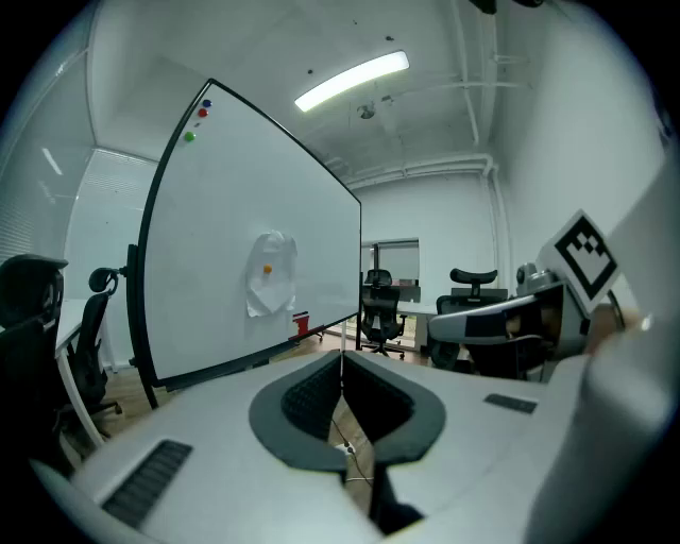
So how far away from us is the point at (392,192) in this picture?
approx. 9.1 feet
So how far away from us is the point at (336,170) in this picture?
approx. 9.4 feet
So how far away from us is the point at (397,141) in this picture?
approx. 7.1 feet
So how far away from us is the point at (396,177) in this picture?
approx. 8.2 feet
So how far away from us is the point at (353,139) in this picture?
approx. 7.3 feet
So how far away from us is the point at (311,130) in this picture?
approx. 6.7 feet
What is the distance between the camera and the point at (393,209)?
approx. 9.0 feet
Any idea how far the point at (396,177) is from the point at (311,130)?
approx. 5.3 feet
